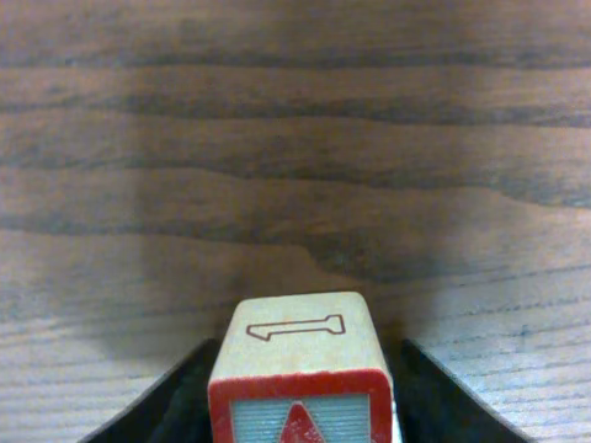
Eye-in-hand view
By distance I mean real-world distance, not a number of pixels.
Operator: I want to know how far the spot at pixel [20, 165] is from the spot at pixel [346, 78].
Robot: 2.8 inches
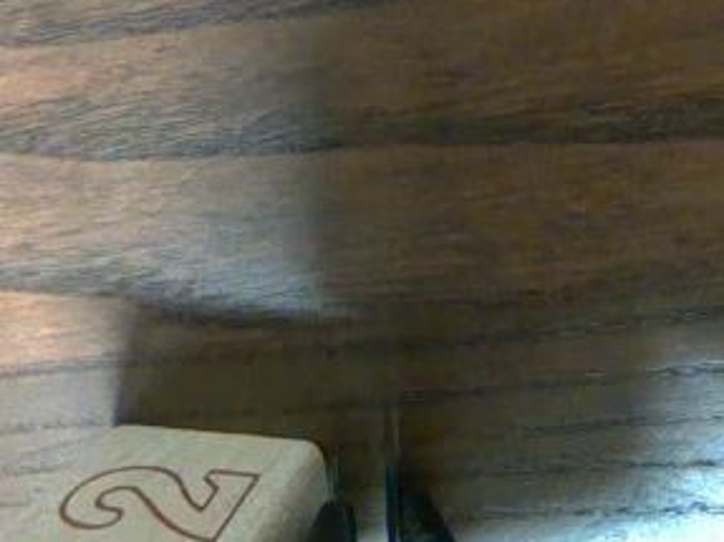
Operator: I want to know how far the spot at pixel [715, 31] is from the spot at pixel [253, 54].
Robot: 1.7 inches
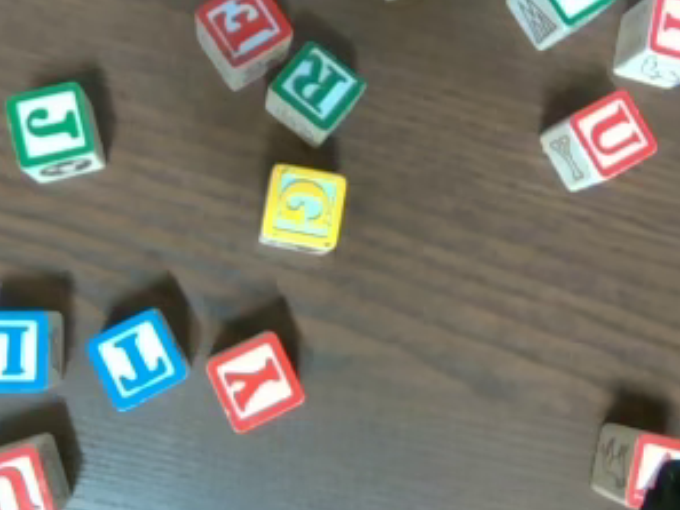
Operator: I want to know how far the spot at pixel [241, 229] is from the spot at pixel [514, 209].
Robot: 4.8 inches
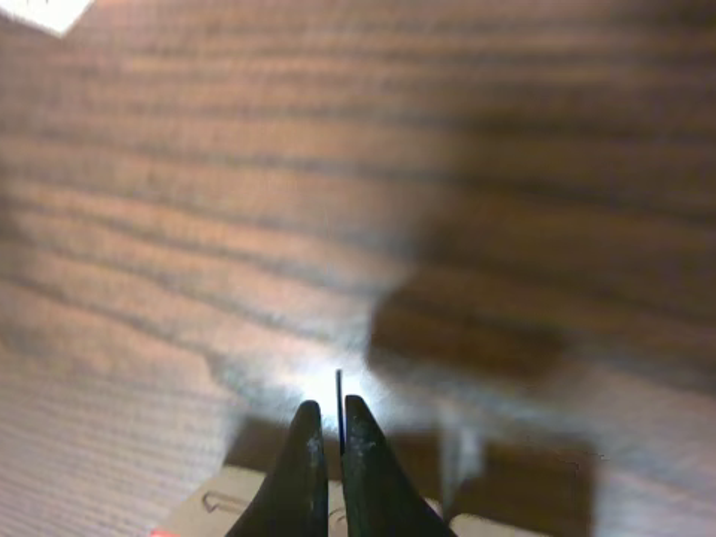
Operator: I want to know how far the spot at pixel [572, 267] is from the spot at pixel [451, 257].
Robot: 1.0 inches
